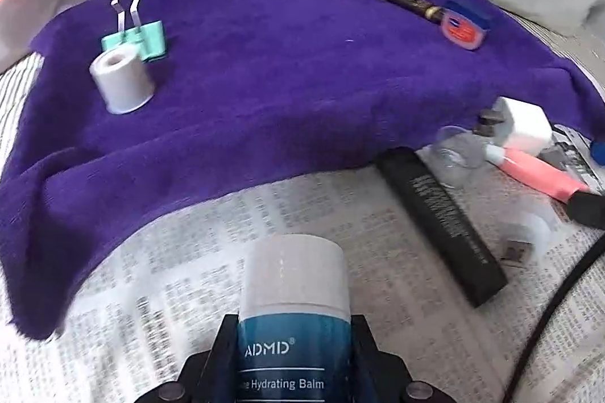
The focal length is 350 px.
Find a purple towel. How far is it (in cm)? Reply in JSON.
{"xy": [288, 73], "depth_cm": 18.8}
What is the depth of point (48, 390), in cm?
10.9
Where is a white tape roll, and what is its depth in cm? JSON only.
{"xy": [120, 76], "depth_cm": 15.3}
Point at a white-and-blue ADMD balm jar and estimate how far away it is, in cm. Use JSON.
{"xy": [294, 399], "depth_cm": 8.6}
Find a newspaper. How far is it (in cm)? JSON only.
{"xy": [180, 271], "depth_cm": 13.7}
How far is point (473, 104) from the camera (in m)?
0.155
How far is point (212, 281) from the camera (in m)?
0.135
